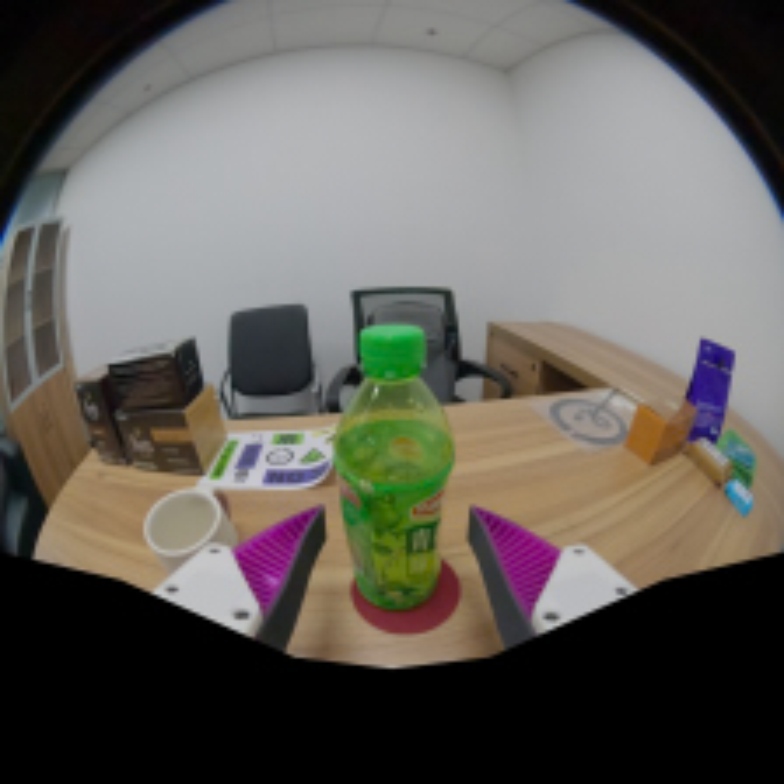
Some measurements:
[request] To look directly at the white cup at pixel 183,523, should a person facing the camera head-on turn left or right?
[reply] right
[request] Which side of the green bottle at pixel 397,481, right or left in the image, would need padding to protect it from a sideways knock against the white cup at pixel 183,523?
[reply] left
